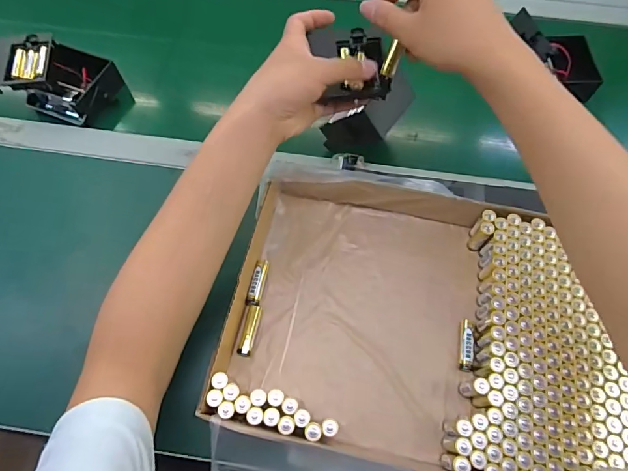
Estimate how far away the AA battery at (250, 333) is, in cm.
41.7
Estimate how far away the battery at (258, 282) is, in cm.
43.8
